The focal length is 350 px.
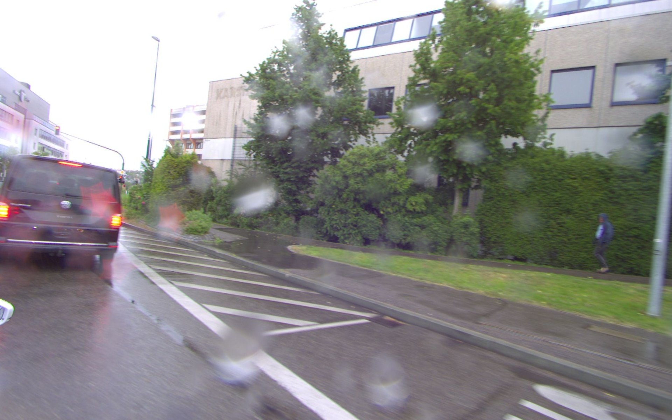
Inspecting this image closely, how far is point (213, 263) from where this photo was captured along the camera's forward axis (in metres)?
9.17

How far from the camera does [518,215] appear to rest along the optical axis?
41.6 ft

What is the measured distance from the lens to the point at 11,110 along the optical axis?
3034 inches

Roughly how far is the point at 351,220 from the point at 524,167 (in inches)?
288

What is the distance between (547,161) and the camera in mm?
12543

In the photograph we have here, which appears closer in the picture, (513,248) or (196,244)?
(196,244)

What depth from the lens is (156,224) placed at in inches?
588

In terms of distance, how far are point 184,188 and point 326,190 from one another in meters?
6.21

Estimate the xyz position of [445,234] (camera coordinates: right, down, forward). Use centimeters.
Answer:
(440, 58, 1409)

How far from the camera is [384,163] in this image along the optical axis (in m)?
14.3

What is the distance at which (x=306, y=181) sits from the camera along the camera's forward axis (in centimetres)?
1920

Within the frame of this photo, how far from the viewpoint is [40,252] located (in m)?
5.82

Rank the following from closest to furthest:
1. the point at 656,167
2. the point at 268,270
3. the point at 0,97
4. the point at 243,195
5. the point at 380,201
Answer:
the point at 268,270, the point at 656,167, the point at 380,201, the point at 243,195, the point at 0,97

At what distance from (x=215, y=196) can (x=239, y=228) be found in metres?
4.15

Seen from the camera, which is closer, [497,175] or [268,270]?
[268,270]

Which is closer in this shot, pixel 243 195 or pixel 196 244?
pixel 196 244

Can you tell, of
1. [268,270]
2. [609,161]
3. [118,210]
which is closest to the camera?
[118,210]

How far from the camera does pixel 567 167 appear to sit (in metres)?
12.1

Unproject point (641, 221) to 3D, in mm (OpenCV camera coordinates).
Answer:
(9694, 52, 11009)

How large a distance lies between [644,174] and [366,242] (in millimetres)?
10610

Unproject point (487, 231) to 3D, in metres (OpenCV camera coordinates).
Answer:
(5.81, 0.44, 13.39)

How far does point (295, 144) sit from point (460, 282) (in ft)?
36.0

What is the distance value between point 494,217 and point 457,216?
5.69 ft
